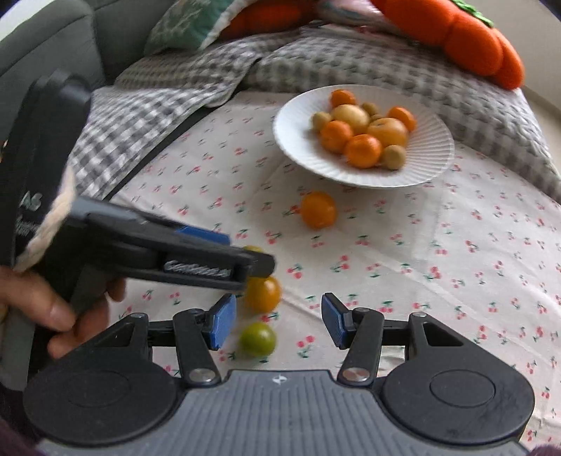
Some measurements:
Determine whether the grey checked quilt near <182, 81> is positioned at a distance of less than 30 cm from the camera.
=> No
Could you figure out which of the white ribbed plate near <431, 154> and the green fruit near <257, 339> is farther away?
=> The white ribbed plate is the farther one.
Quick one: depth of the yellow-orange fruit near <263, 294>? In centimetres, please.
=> About 19.8 cm from the camera.
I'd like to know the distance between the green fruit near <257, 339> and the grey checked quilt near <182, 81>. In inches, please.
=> About 19.9 in apart.
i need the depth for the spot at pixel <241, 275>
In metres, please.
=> Estimated at 0.129 m.
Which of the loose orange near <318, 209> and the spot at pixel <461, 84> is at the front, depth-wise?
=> The loose orange near <318, 209>, by the look of it.
